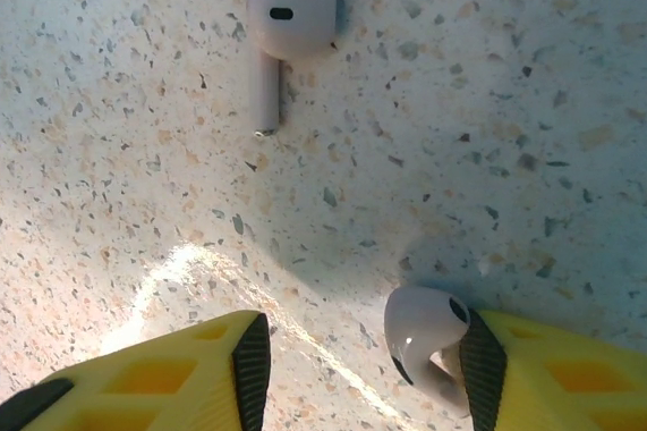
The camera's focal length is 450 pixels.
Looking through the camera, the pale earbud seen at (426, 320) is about 8.3 cm away.
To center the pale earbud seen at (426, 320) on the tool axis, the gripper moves 1.1 cm right and 0.9 cm up.
